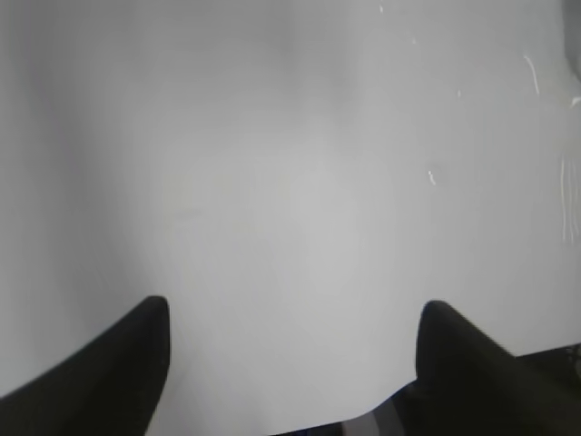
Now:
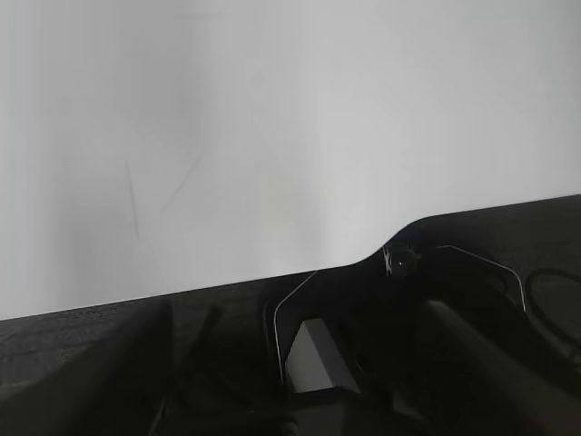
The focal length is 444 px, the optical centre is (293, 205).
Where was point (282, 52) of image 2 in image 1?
[231, 233]
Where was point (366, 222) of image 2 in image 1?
[337, 391]
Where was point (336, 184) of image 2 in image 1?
[304, 358]
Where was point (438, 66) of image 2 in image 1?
[406, 238]
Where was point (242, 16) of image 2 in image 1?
[181, 198]
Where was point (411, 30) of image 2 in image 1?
[373, 200]
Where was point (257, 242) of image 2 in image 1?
[234, 410]
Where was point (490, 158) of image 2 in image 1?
hidden
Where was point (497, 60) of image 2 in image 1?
[474, 228]
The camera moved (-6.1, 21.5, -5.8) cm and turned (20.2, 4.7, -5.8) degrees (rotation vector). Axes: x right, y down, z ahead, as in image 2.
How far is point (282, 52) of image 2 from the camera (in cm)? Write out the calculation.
Same point in image 1: (231, 233)
Lens distortion: small
Without the rotation = (231, 233) rotated by (-20.2, -4.7, 5.8) degrees = (174, 393)
Shift in y = 393 - 52 = 341 px
Pixels from centre = 393 - 205 = 188 px
Depth = (focal length × move down - pixels from centre × move ahead) / shift = (444 × 21.5 - 188 × (-5.8)) / 341 = (9546 - (-1090.4)) / 341 = 10636.4 / 341 = 31.2 cm
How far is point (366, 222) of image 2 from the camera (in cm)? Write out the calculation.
Same point in image 1: (337, 391)
Lens distortion: small
Without the rotation = (337, 391) rotated by (-20.2, -4.7, 5.8) degrees = (274, 619)
Shift in y = 619 - 222 = 397 px
Pixels from centre = 619 - 205 = 414 px
Depth = (focal length × move down - pixels from centre × move ahead) / shift = (444 × 21.5 - 414 × (-5.8)) / 397 = (9546 - (-2401.2)) / 397 = 11947.2 / 397 = 30.1 cm
